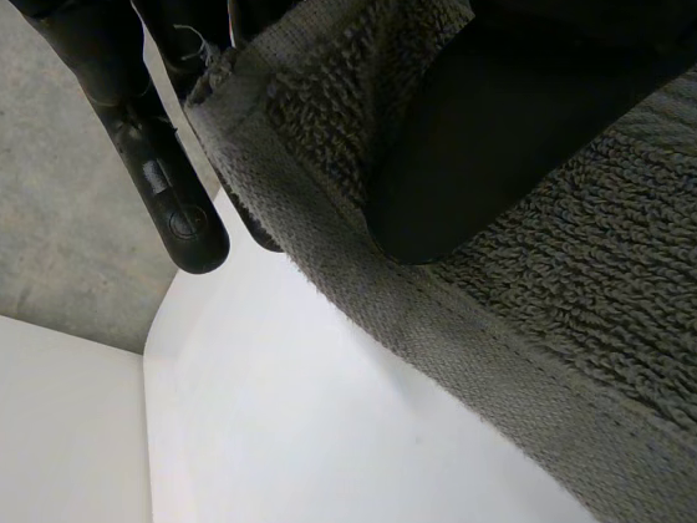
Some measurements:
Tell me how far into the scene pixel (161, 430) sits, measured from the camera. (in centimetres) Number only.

41.3

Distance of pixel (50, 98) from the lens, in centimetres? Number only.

46.8

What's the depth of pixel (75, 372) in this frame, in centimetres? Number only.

47.3

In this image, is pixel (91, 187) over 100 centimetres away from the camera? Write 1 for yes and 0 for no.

0

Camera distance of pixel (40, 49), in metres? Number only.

0.450

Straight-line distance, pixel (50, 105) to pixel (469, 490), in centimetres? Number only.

51.1

